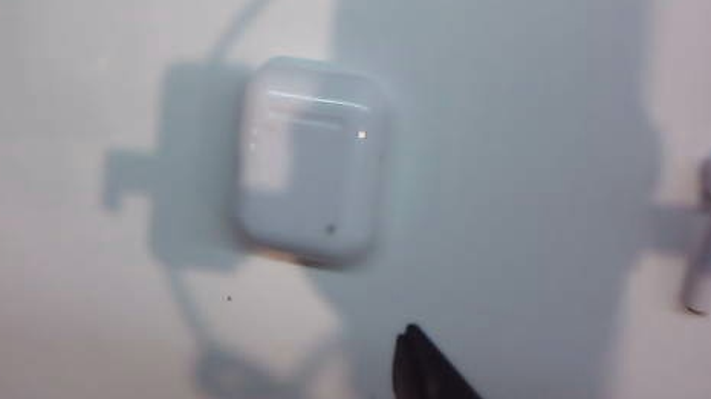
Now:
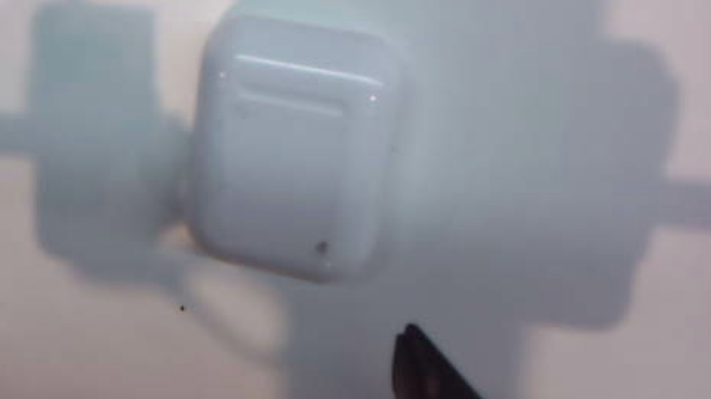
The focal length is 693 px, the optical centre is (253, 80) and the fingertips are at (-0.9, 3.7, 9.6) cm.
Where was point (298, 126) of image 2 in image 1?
[310, 138]
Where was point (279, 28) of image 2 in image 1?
[298, 71]
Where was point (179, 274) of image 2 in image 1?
[235, 268]
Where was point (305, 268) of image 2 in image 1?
[319, 247]
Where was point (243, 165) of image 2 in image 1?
[271, 168]
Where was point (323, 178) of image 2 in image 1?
[328, 176]
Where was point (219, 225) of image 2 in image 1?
[256, 215]
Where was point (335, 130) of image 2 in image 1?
[336, 141]
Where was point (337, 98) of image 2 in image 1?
[337, 116]
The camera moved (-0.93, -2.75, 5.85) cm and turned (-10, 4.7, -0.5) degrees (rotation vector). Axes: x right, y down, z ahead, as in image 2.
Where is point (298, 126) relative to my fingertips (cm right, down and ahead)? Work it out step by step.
In image 1: (310, 138)
Lens distortion: small
With the camera's turn undone = (310, 138) rotated by (10, -4.7, 0.5) degrees = (253, 17)
Parallax in y = 17 - 126 = -109 px
Pixels from centre = 17 - 80 = -63 px
Depth = (focal length · move down - pixels from centre · move ahead) / parallax = (693 · (-2.75) - (-63) · 5.85) / (-109) = (-1905.75 - (-368.55)) / (-109) = -1537.2 / (-109) = 14.1 cm
Right of the camera = (x - centre x) · depth / focal length = (298 - 253) · 14.1 / 693 = 0.9 cm
Down from the camera = (y - centre y) · depth / focal length = (126 - 80) · 14.1 / 693 = 0.9 cm
Offset = (right, down, depth) - fingertips = (0.9, 0.9, 14.1) - (-0.9, 3.7, 9.6) = (1.8, -2.8, 4.5) cm
Between the fingers? no
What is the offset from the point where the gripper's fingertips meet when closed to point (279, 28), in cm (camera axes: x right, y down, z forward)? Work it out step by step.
In image 1: (298, 71)
Lens distortion: small
With the camera's turn undone = (298, 71) rotated by (10, -4.7, 0.5) degrees = (242, -51)
Parallax in y = -51 - 28 = -79 px
Pixels from centre = -51 - 80 = -131 px
Depth = (focal length · move down - pixels from centre · move ahead) / parallax = (693 · (-2.75) - (-131) · 5.85) / (-79) = (-1905.75 - (-766.35)) / (-79) = -1139.4 / (-79) = 14.4 cm
Right of the camera = (x - centre x) · depth / focal length = (279 - 253) · 14.4 / 693 = 0.5 cm
Down from the camera = (y - centre y) · depth / focal length = (28 - 80) · 14.4 / 693 = -1.1 cm
Offset = (right, down, depth) - fingertips = (0.5, -1.1, 14.4) - (-0.9, 3.7, 9.6) = (1.4, -4.8, 4.8) cm
Between the fingers? no
